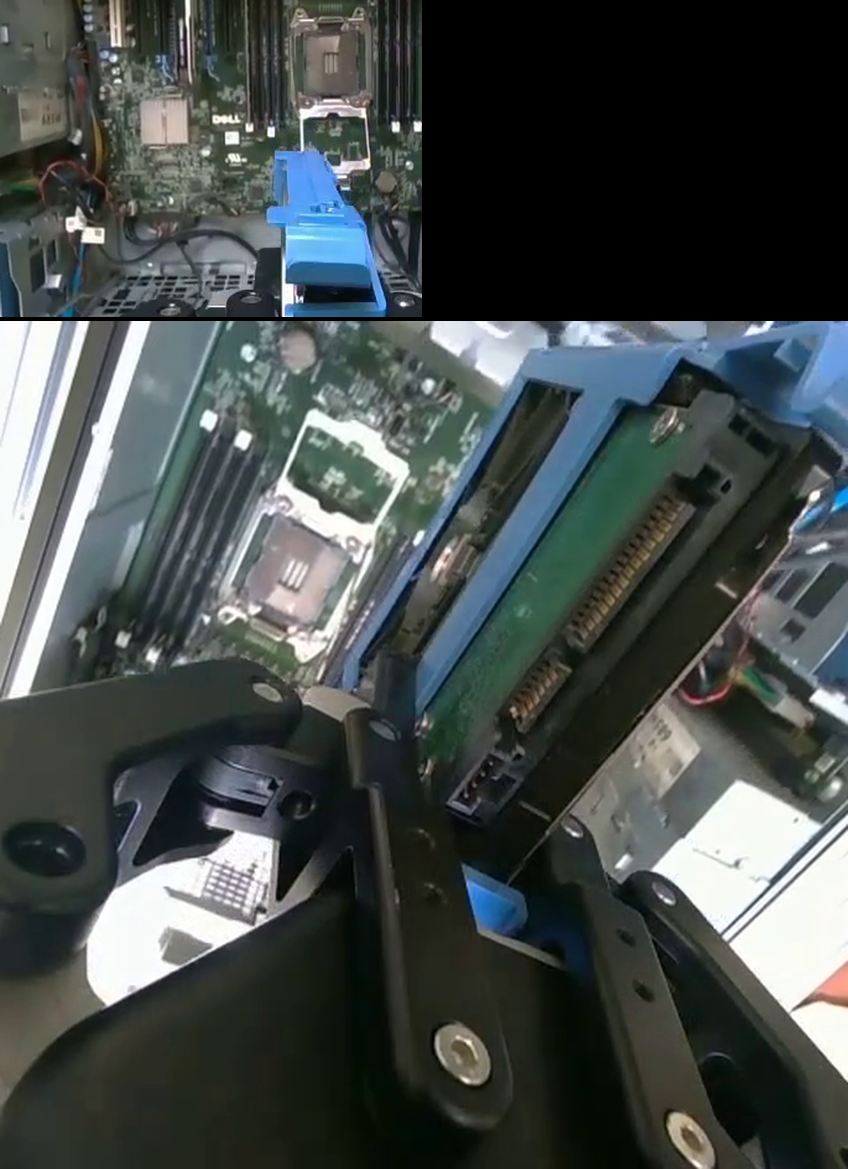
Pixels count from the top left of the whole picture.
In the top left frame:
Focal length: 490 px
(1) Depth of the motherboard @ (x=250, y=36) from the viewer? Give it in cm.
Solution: about 45.3 centimeters
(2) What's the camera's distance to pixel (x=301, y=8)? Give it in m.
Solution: about 0.444 meters
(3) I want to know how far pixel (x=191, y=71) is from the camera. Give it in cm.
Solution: about 39.7 centimeters
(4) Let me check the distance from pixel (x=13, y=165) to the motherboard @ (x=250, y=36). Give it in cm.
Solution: about 23.9 centimeters
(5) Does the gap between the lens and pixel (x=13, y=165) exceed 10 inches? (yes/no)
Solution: yes
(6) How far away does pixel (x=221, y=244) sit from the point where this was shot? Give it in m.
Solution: about 0.507 meters
